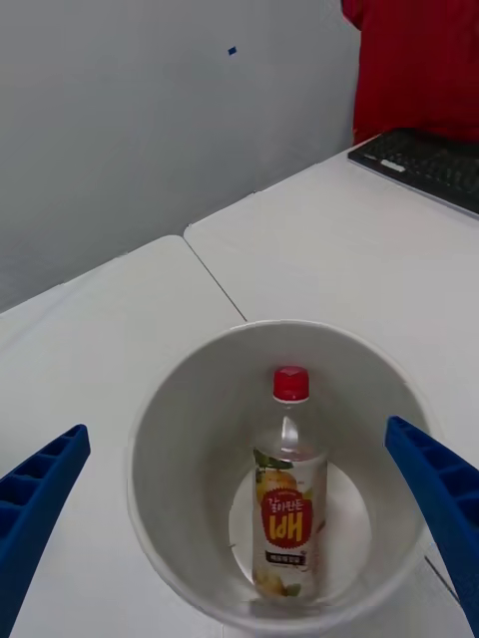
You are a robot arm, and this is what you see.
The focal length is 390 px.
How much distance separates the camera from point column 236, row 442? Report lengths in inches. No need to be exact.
17in

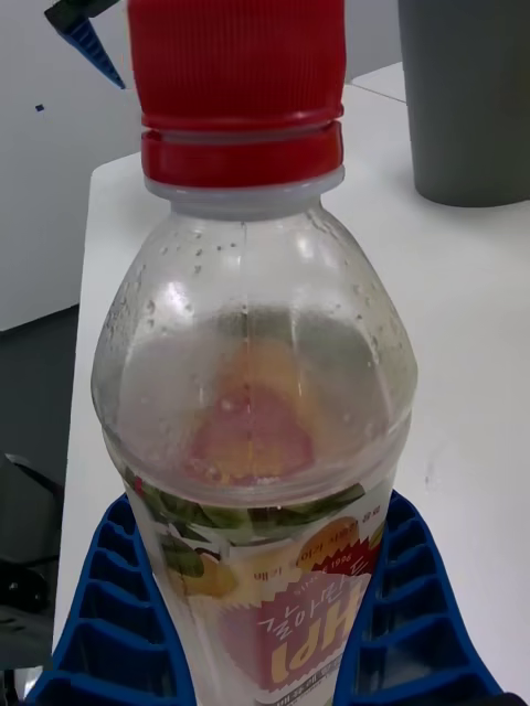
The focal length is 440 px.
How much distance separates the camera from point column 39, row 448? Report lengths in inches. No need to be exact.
58in

